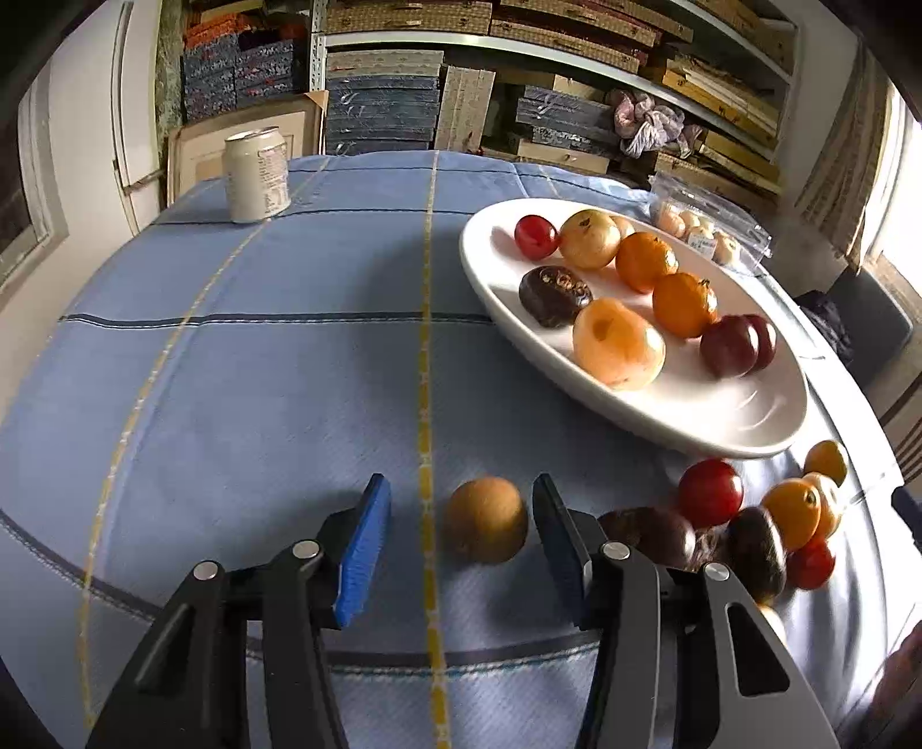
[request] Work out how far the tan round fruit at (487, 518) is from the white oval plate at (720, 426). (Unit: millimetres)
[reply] 147 mm
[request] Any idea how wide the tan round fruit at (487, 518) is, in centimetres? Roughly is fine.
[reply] 3 cm
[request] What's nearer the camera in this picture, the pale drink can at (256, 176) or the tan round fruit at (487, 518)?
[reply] The tan round fruit
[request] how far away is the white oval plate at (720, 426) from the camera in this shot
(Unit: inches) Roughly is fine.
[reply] 6 in
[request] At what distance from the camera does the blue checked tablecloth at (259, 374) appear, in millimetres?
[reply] 155 mm
